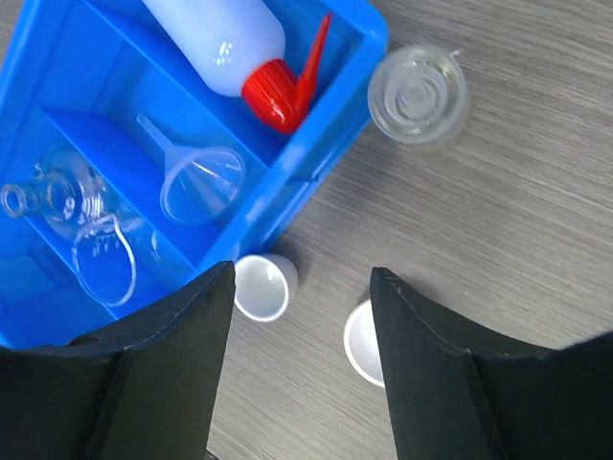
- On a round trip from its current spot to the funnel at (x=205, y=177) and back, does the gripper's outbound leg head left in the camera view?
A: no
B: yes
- B
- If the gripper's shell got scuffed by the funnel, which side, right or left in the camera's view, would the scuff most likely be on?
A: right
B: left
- B
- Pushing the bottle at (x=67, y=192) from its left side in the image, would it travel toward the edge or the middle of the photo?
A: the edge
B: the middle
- B
